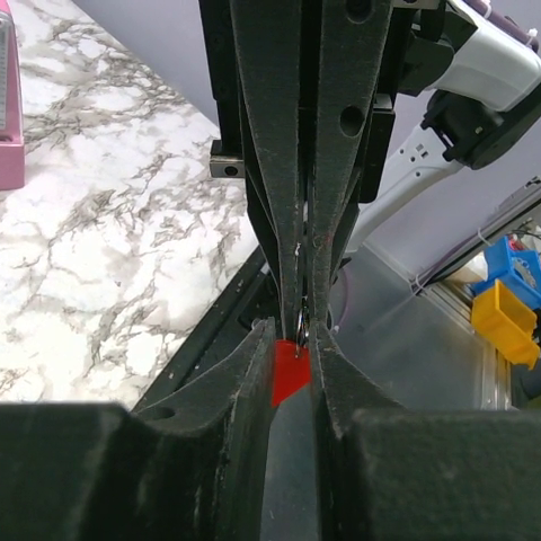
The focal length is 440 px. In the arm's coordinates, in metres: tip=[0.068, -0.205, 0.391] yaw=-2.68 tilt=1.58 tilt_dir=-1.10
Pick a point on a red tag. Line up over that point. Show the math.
Red tag: at (291, 357)
Where the gripper would land: (287, 334)
Error right in the image ≈ 0.008 m
Error up in the image ≈ -0.003 m
Image right, in the arm's axes = (cos(yaw), sin(yaw)) = (cos(-2.68), sin(-2.68)) = (-0.895, -0.445)
Image up, in the arm's axes = (-sin(yaw), cos(yaw)) = (0.445, -0.895)
Move = error right · image right + error up · image up = 0.008 · (-0.895, -0.445) + (-0.003) · (0.445, -0.895) = (-0.008, -0.001) m
Goal = tip + move = (0.068, -0.205) + (-0.008, -0.001) = (0.060, -0.206) m
Length of the move = √((-0.008)² + (-0.001)²) = 0.008 m
Lined up already (within 0.02 m)? 0.008 < 0.02, so yes
